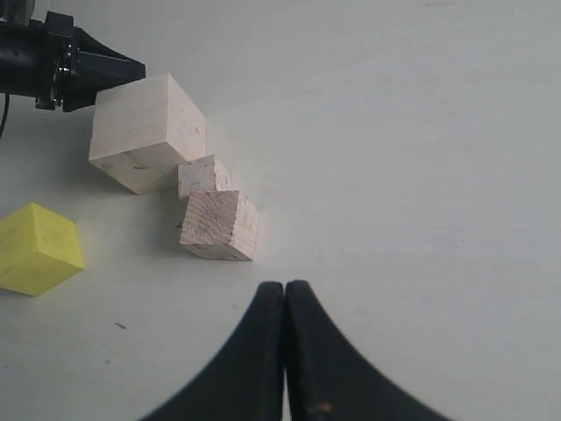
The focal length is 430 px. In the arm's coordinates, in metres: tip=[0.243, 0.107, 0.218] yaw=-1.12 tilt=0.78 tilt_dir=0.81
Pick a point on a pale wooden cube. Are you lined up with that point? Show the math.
Pale wooden cube: at (149, 126)
Where the gripper would land, going straight down: (375, 343)
Error right in the image ~ -0.180 m
Error up in the image ~ 0.179 m
Image right, in the arm's axes = (cos(yaw), sin(yaw)) = (cos(-1.12), sin(-1.12)) = (0.436, -0.900)
Image up, in the arm's axes = (-sin(yaw), cos(yaw)) = (0.900, 0.436)
Move = error right * image right + error up * image up = -0.180 * (0.436, -0.900) + 0.179 * (0.900, 0.436) = (0.083, 0.240) m
Goal = tip + move = (0.243, 0.107) + (0.083, 0.240) = (0.326, 0.347) m
Distance to move = sqrt(0.083**2 + 0.240**2) = 0.254 m
Lined up (within 0.02 m)? 0.254 >= 0.02, so no
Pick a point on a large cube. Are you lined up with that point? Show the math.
Large cube: at (39, 245)
Where the gripper would land, going straight down: (375, 343)
Error right in the image ~ -0.293 m
Error up in the image ~ 0.083 m
Image right, in the arm's axes = (cos(yaw), sin(yaw)) = (cos(-1.12), sin(-1.12)) = (0.436, -0.900)
Image up, in the arm's axes = (-sin(yaw), cos(yaw)) = (0.900, 0.436)
Move = error right * image right + error up * image up = -0.293 * (0.436, -0.900) + 0.083 * (0.900, 0.436) = (-0.053, 0.300) m
Goal = tip + move = (0.243, 0.107) + (-0.053, 0.300) = (0.190, 0.407) m
Distance to move = sqrt((-0.053)**2 + 0.300**2) = 0.305 m
Lined up (within 0.02 m)? 0.305 >= 0.02, so no
